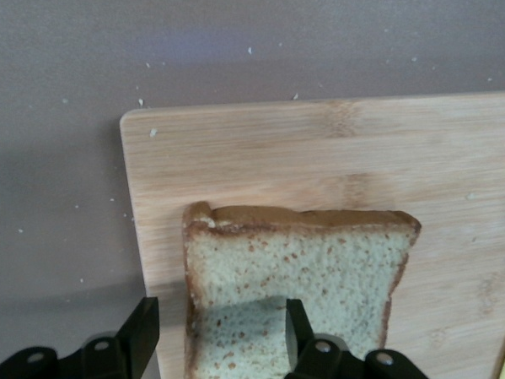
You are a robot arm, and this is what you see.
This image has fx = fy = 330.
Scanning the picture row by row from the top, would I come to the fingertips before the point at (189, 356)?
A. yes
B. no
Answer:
A. yes
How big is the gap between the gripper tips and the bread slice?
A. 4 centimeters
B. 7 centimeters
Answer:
A. 4 centimeters
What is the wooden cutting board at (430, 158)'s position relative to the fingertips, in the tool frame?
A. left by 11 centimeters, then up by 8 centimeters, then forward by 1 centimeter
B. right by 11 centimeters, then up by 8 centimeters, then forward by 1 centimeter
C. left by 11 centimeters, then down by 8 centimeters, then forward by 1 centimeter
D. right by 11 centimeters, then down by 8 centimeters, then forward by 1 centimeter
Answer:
B. right by 11 centimeters, then up by 8 centimeters, then forward by 1 centimeter
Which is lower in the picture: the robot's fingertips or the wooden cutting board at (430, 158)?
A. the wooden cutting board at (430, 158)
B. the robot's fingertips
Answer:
B. the robot's fingertips
